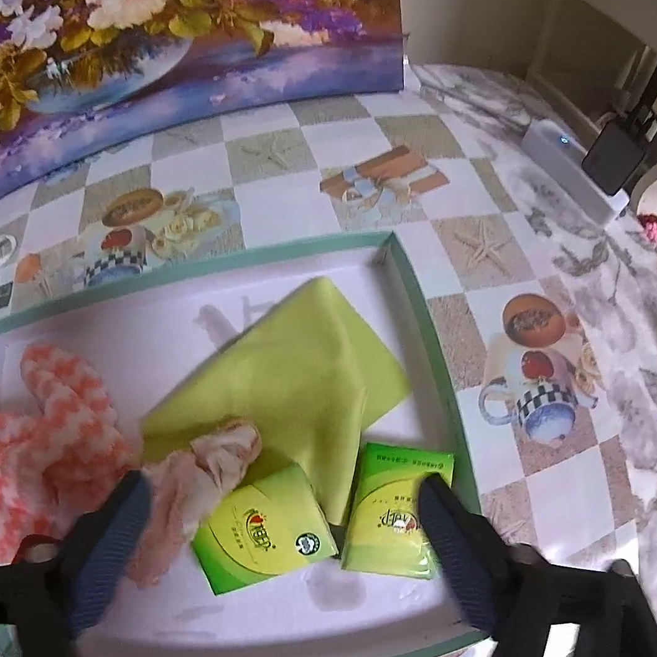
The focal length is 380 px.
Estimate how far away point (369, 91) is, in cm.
29.6
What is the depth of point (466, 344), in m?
0.213
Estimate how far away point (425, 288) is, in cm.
22.7
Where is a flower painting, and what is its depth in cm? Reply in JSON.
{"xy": [25, 97], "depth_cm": 23.2}
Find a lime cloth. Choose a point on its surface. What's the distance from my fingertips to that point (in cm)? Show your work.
Where the fingertips would meet: at (282, 474), depth ~ 12.9 cm
Lime cloth: at (312, 372), depth ~ 19.8 cm
Ahead = object depth - fingertip depth = 19.8 - 12.9 = 6.9 cm
Right of the fingertips ~ 1.6 cm
Down from the fingertips ~ -3.5 cm
Total distance = sqrt(ahead**2 + right**2 + down**2) = sqrt(6.9**2 + 1.6**2 + (-3.5)**2) = 7.9 cm
